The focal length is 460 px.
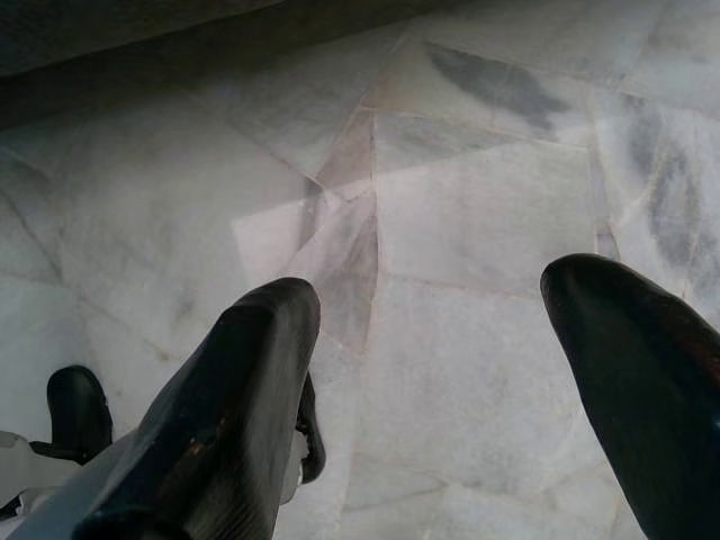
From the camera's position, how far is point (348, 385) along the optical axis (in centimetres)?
63.6

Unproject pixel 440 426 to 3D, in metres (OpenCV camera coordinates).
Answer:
(0.112, 0.229, 0.638)

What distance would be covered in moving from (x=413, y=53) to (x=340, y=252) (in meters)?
0.312

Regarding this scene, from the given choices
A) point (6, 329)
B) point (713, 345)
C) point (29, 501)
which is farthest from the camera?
point (6, 329)

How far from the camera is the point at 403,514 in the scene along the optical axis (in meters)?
0.631

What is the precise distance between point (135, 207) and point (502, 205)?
521mm

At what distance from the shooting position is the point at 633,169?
670mm

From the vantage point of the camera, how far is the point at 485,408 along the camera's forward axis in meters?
0.642

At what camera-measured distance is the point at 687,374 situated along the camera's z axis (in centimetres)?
6.0

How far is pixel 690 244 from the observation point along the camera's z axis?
0.667 m

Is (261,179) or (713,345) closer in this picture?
(713,345)

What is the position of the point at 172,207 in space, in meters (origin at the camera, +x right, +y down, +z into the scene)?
(-0.265, -0.079, 0.639)

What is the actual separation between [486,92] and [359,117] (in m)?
0.191

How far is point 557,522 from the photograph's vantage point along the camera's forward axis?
640mm

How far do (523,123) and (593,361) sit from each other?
65.6 centimetres

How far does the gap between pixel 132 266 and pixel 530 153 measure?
0.591 m

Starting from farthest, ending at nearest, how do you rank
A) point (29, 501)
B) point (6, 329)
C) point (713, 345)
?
point (6, 329)
point (29, 501)
point (713, 345)

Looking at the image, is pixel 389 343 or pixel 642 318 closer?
pixel 642 318

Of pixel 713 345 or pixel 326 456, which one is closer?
pixel 713 345

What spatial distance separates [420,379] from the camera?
64.0 cm

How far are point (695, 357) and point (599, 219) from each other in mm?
678

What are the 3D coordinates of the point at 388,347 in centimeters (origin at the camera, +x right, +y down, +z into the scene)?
(3.9, 11.7, 64.1)

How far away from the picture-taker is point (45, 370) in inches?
24.40
